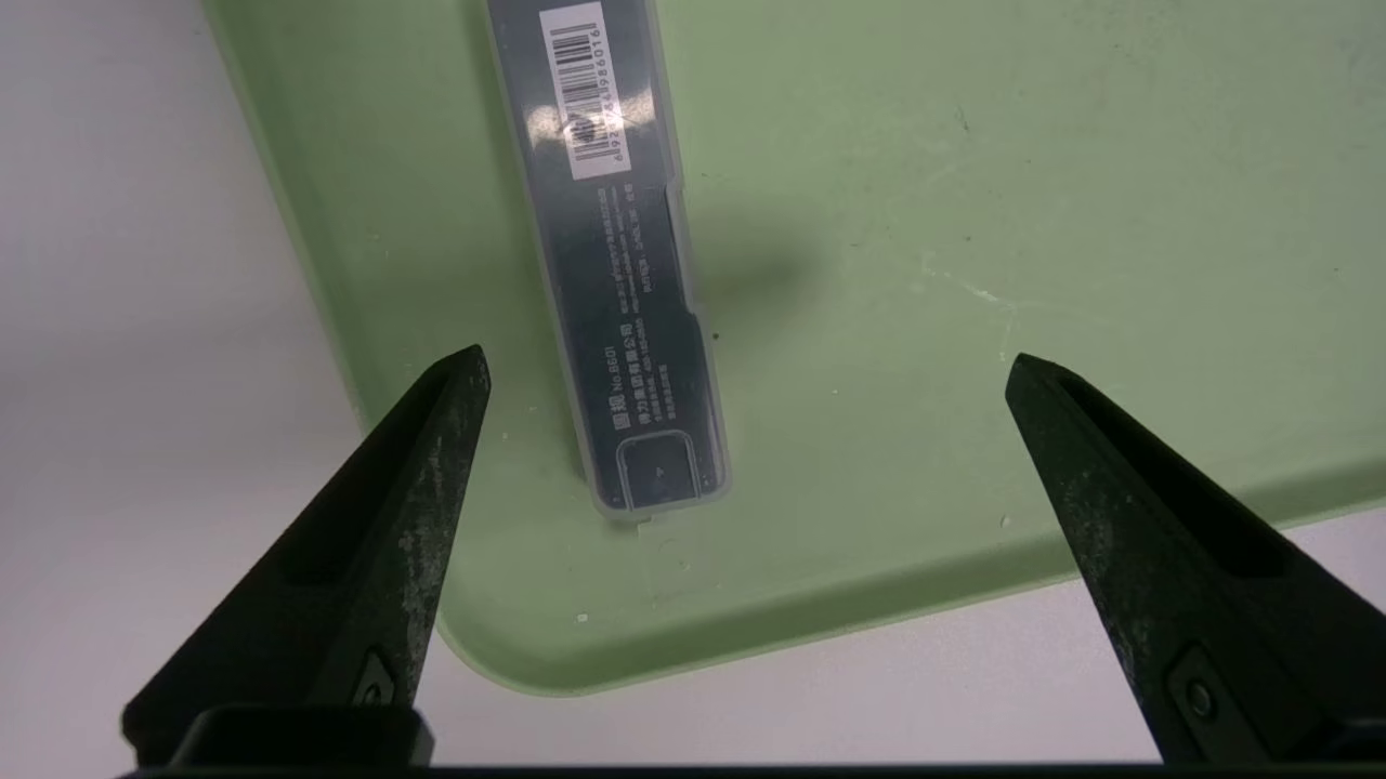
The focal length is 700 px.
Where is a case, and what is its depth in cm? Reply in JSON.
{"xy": [617, 272], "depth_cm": 15.8}
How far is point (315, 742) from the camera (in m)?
0.058
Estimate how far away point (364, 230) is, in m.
0.166
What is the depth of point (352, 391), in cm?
17.7
